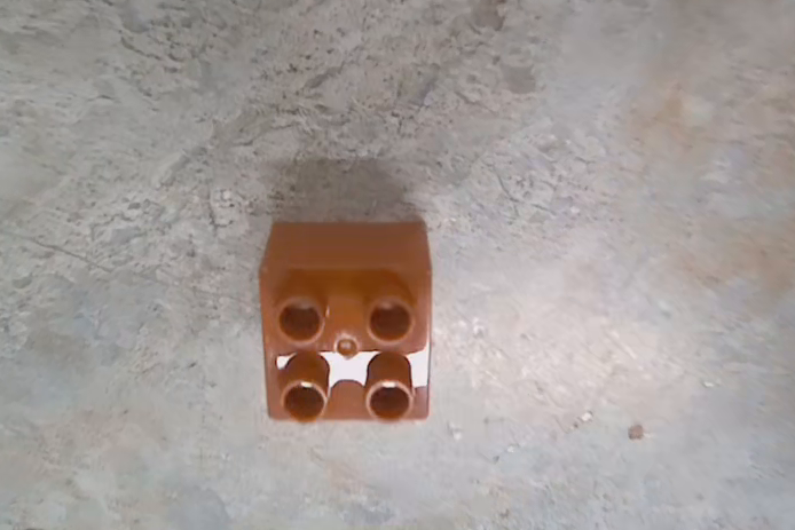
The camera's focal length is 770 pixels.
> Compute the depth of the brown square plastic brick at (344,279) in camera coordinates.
It's about 13.8 cm away.
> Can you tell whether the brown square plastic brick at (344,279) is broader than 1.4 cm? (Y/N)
Y
